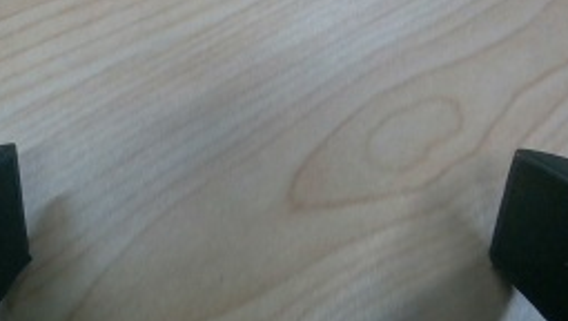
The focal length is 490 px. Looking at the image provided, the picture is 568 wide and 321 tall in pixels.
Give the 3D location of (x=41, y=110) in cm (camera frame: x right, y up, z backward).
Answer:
(-5.4, 1.1, -10.2)

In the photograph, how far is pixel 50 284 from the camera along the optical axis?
0.089 metres

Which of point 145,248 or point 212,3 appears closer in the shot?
point 145,248

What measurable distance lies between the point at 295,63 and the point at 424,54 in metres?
0.031

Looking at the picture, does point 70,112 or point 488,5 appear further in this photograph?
point 488,5

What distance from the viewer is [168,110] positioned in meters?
0.106

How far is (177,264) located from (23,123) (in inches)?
1.84

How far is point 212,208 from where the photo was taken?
3.91 inches

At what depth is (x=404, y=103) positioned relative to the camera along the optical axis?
0.376 ft

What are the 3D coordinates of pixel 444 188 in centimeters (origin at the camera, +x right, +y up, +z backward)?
(3.3, -0.6, -10.8)

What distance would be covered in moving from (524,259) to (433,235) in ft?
0.066

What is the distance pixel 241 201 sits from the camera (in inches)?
3.97

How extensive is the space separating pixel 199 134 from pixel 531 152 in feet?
0.204

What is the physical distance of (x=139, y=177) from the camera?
9.9 centimetres

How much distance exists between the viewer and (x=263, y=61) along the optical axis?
114 millimetres

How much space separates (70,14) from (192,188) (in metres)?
0.054

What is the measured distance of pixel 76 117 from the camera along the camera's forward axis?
0.336 feet

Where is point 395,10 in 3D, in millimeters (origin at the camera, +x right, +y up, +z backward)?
(27, 37, -124)

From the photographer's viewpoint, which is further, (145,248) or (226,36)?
(226,36)

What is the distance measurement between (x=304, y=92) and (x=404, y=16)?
34 millimetres

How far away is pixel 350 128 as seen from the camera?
11.0cm
